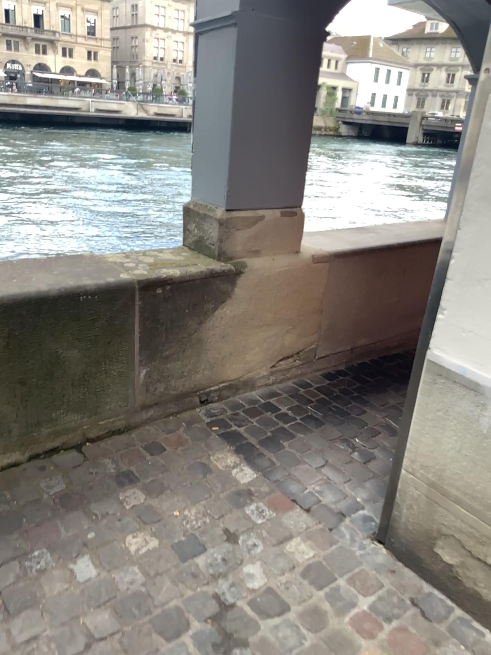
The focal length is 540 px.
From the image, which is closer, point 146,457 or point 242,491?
point 242,491

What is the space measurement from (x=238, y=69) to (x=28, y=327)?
1.31m

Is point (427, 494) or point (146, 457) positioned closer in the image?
point (427, 494)

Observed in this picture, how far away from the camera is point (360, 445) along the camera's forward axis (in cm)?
234

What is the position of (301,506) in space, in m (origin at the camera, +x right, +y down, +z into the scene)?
(0.21, 0.67, 1.95)

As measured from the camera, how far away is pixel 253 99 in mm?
2271

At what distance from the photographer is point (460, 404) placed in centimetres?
146

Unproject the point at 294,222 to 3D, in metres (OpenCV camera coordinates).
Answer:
(0.24, -0.47, 2.62)

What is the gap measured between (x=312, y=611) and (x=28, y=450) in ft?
4.01

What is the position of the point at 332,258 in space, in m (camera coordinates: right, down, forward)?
(0.45, -0.32, 2.79)

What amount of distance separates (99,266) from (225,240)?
0.57 metres

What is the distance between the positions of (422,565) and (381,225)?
85.4 inches

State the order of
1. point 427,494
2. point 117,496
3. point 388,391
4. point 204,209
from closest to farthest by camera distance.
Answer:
point 427,494 → point 117,496 → point 204,209 → point 388,391

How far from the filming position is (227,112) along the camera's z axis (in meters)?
2.28

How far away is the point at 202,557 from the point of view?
1707 millimetres

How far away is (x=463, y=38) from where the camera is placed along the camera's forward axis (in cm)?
321

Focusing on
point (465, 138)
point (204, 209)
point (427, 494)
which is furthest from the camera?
point (204, 209)

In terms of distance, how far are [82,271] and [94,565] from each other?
107 centimetres

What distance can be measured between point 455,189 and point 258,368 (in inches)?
59.2

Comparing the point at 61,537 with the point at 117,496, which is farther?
the point at 117,496

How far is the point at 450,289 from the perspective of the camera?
4.87 ft

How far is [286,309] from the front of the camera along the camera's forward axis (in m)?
2.70

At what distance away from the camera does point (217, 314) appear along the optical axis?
2451mm
